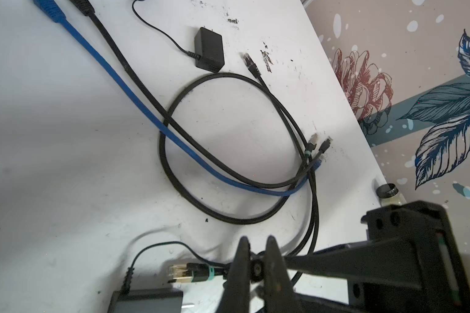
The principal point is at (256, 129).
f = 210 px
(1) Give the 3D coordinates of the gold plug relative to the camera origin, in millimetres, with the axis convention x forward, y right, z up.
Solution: (185, -67, -123)
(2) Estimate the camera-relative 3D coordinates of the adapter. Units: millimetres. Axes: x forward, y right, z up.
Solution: (154, -80, -122)
